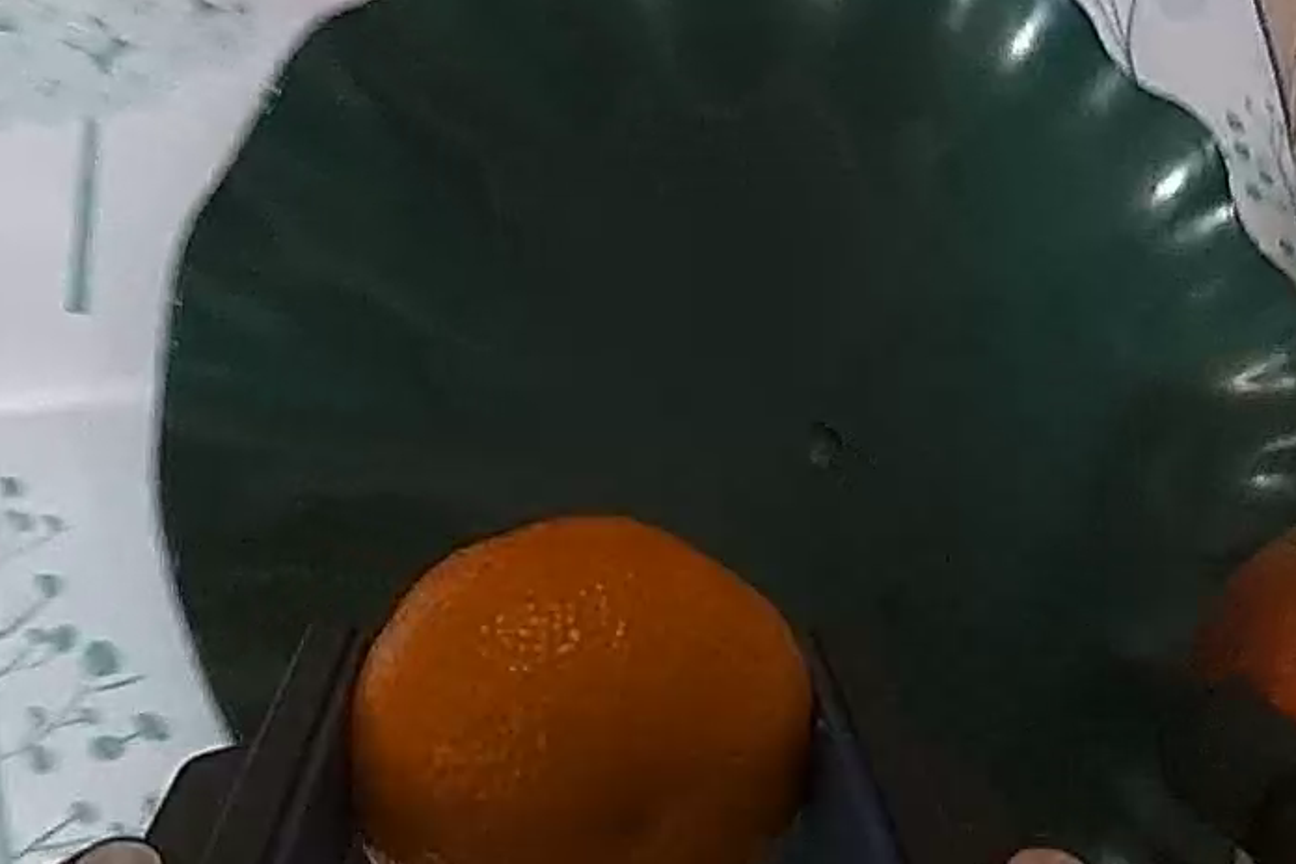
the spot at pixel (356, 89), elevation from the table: 22 mm
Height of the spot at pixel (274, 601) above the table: 22 mm
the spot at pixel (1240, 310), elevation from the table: 21 mm
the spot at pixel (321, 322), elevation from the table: 16 mm
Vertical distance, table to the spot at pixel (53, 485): 0 mm
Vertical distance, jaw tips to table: 74 mm
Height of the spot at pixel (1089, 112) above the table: 20 mm
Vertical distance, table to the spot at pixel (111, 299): 0 mm
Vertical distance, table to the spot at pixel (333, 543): 16 mm
